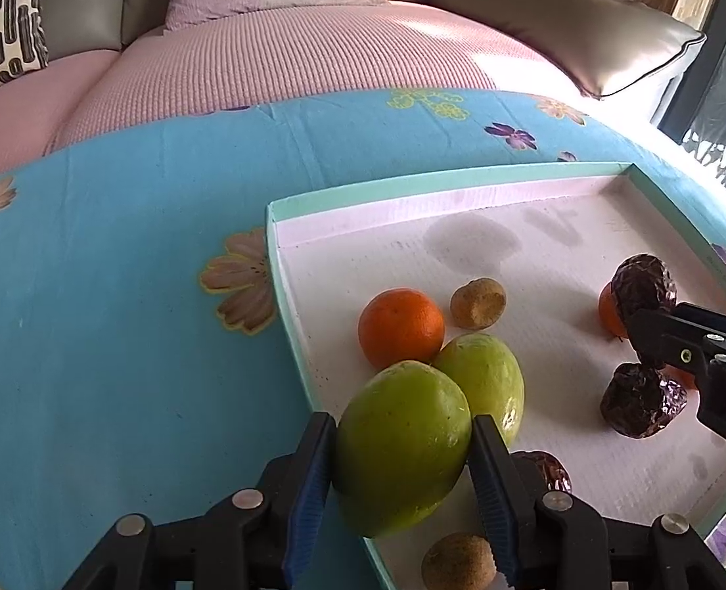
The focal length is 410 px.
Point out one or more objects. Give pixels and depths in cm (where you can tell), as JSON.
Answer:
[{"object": "green fruit", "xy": [401, 449], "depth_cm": 9.5}, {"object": "blue floral cloth", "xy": [62, 282], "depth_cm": 19.6}, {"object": "white tray", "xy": [286, 262]}]

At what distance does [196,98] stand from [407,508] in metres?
0.410

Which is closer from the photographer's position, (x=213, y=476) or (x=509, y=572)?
(x=509, y=572)

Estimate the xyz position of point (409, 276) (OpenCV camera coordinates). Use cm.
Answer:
(2.4, -1.0, 20.8)

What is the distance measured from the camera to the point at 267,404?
0.537 feet

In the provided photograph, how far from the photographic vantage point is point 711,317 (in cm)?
12.9

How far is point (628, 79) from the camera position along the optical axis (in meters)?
0.466

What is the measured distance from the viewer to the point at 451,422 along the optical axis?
0.330 ft

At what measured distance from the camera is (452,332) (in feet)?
0.616

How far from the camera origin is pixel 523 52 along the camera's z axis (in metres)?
0.512

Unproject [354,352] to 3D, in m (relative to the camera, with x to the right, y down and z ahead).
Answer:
(-0.004, 0.026, 0.179)

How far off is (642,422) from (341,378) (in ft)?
0.442

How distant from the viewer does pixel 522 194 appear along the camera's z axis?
25.4cm

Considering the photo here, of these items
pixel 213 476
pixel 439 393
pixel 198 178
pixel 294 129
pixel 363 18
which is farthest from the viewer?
pixel 363 18

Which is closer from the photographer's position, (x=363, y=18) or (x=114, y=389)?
(x=114, y=389)

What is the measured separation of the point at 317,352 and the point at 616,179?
275 millimetres

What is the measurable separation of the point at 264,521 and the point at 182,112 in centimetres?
39.0

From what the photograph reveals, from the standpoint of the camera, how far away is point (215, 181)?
0.843 ft
